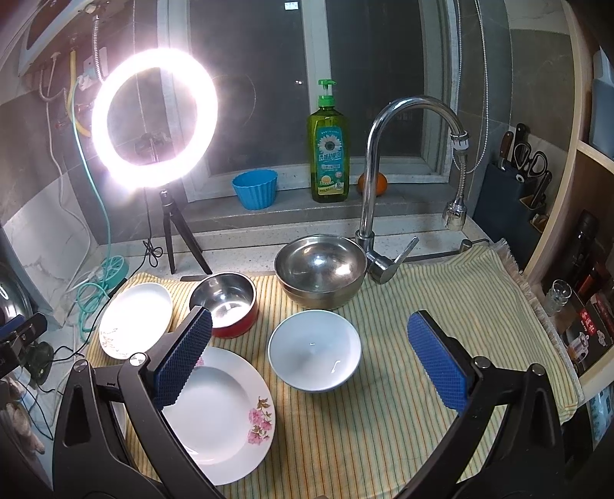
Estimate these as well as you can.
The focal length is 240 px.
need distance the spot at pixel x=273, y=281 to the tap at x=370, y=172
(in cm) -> 26.1 centimetres.
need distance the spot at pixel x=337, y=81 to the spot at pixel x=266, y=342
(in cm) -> 59.5 centimetres.
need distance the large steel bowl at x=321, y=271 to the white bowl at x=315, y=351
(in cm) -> 15.1 centimetres.
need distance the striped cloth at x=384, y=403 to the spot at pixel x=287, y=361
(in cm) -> 13.9 centimetres.
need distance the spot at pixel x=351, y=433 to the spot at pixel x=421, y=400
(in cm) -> 10.1 centimetres.
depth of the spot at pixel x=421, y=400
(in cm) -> 23.4 centimetres.
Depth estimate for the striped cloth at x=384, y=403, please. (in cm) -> 24.1 centimetres.
